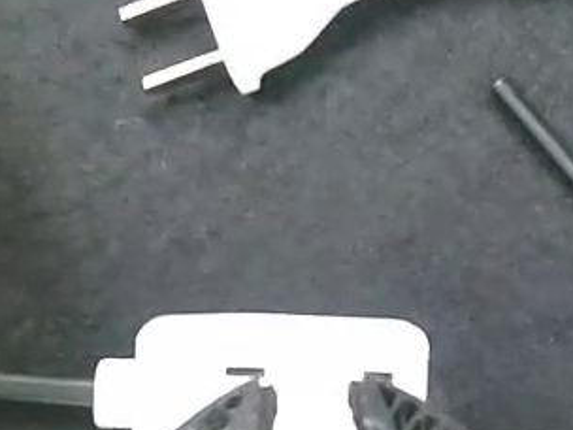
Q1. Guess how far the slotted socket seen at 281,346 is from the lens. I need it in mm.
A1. 144 millimeters

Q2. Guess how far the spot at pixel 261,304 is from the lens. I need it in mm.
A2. 158 millimeters

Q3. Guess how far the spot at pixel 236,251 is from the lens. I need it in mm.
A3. 159 millimeters

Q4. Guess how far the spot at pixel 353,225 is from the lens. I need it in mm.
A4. 159 millimeters

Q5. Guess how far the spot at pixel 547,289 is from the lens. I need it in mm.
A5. 157 millimeters

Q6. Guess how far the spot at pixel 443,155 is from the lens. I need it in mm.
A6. 159 millimeters

